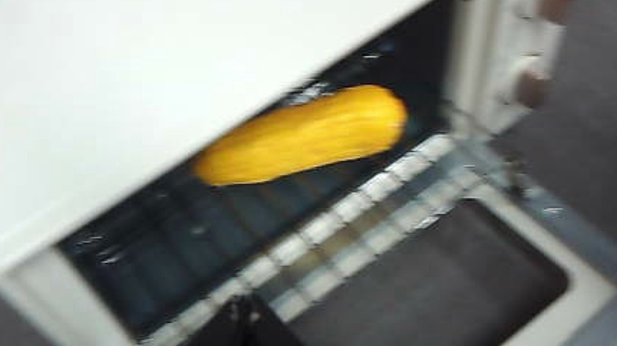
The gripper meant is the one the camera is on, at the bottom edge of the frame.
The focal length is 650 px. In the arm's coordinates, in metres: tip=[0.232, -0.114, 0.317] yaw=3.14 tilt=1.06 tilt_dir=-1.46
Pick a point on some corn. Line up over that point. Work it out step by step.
Corn: pixel (302, 132)
Going straight down, the gripper lands: below the image
Offset right in the image ≈ 0.002 m
Offset up in the image ≈ 0.212 m
Image right, in the arm's axes = (cos(yaw), sin(yaw)) = (cos(3.14), sin(3.14)) = (-1.000, 0.002)
Image up, in the arm's axes = (-sin(yaw), cos(yaw)) = (-0.002, -1.000)
Move = offset right · image right + offset up · image up = 0.002 · (-1.000, 0.002) + 0.212 · (-0.002, -1.000) = (-0.002, -0.212) m
New position = tip + move = (0.232, -0.114) + (-0.002, -0.212) = (0.230, -0.326) m
Distance to move = √((-0.002)² + (-0.212)²) = 0.212 m
Lined up before the move (within 0.02 m)? 0.212 ≥ 0.02, so no
